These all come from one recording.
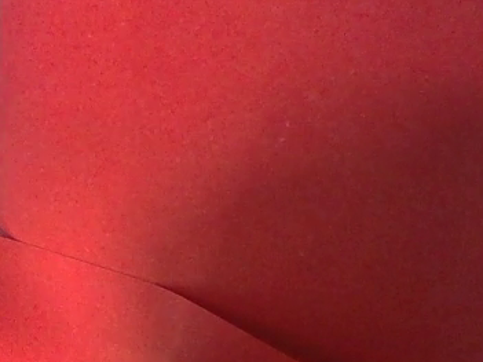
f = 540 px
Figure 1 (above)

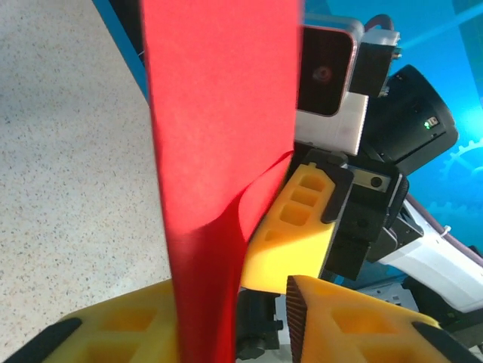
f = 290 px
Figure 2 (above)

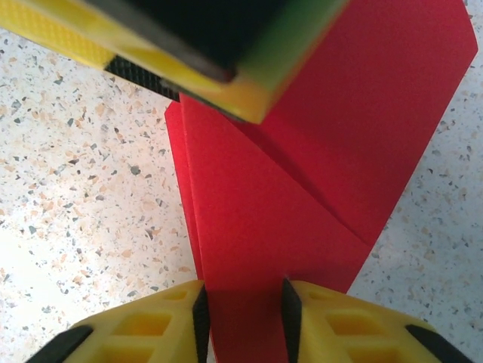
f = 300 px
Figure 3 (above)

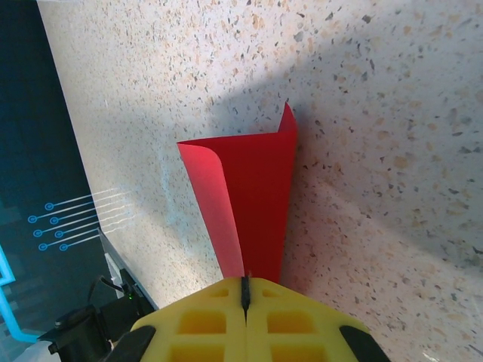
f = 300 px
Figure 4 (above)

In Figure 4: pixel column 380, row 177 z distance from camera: 10.0 cm
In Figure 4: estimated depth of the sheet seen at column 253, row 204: 12.0 cm
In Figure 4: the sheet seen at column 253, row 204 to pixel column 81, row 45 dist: 38.0 cm
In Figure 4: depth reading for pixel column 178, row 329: 6.4 cm
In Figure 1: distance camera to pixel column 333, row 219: 7.6 cm
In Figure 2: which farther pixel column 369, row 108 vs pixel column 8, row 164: Pixel column 8, row 164
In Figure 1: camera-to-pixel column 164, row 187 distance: 8.6 cm
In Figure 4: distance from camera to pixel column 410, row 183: 9.3 cm
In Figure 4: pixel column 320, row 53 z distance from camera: 10.5 cm
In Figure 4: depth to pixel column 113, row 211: 51.2 cm
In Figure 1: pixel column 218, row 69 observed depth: 8.1 cm
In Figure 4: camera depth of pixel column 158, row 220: 31.7 cm
